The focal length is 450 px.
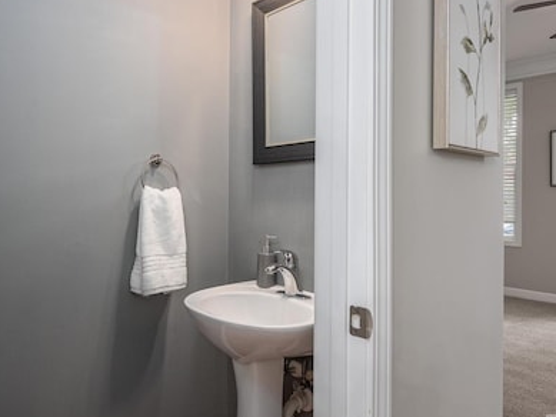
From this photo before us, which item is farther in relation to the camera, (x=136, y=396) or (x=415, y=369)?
(x=136, y=396)

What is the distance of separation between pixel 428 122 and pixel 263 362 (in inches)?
35.8

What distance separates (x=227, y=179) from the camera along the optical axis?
196 cm

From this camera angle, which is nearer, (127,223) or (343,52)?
(343,52)

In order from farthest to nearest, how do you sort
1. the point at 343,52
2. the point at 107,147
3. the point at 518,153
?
1. the point at 518,153
2. the point at 107,147
3. the point at 343,52

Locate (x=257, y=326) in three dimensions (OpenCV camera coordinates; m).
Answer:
(-0.06, 0.33, 1.28)

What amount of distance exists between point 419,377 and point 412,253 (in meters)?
0.29

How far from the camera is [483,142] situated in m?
1.27

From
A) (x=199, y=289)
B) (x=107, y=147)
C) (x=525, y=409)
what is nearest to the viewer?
(x=107, y=147)

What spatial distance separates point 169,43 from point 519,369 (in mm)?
2980

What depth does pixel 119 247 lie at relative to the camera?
5.25 ft

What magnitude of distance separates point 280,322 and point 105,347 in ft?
2.07

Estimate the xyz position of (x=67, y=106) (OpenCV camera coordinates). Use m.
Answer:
(-0.70, -0.34, 1.44)

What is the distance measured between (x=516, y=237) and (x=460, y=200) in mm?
4558

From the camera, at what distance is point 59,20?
55.5 inches

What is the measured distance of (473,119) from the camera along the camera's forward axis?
121 centimetres

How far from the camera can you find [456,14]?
111cm

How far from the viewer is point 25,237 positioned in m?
1.37

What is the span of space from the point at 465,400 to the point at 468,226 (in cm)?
46

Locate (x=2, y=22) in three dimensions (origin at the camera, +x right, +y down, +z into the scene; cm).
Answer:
(-84, -57, 129)

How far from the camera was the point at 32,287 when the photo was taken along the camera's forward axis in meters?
1.39

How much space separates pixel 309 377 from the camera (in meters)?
1.70
